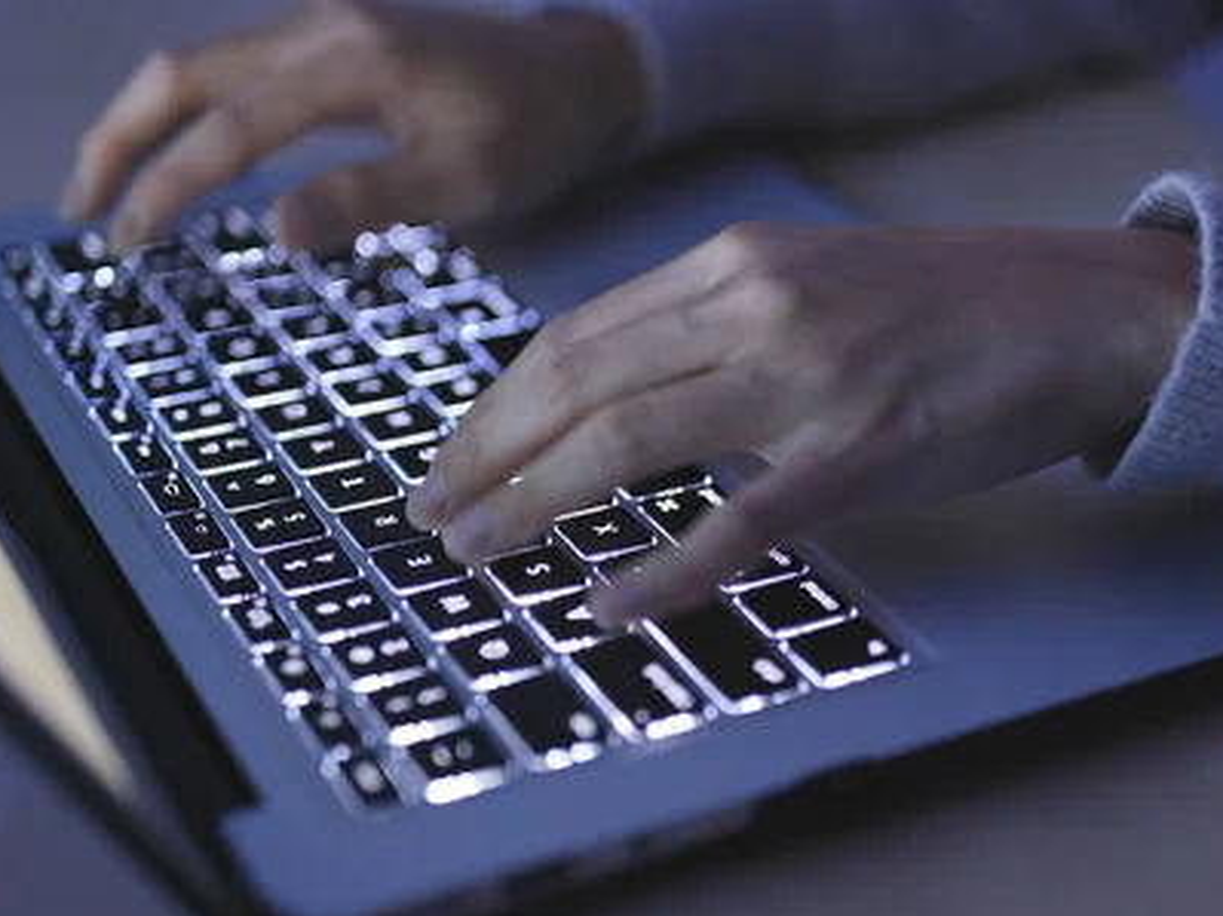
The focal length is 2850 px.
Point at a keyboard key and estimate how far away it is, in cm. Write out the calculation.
Pixel: (731, 657)
Endpoints: (657, 620), (789, 696)
Size in the image = sqrt((789 - 657)^2 + (696 - 620)^2) = 152 px
Actual size ≈ 3.4 cm
Distance from the camera = focal length * actual size / size in the image = 2850 * 3.4 / 152 = 63.8 cm
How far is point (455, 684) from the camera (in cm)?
61.9
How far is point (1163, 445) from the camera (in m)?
0.683
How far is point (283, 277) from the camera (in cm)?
81.7
